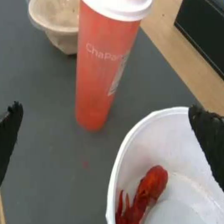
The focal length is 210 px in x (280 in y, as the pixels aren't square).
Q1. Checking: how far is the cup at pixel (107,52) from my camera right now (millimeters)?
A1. 243 millimeters

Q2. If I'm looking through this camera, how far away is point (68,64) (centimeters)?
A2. 41.6 centimeters

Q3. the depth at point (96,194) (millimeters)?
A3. 293 millimeters

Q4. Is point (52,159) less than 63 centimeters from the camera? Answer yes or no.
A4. yes

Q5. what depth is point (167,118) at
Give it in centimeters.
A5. 28.0 centimeters

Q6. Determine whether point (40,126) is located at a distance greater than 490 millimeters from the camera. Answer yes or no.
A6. no

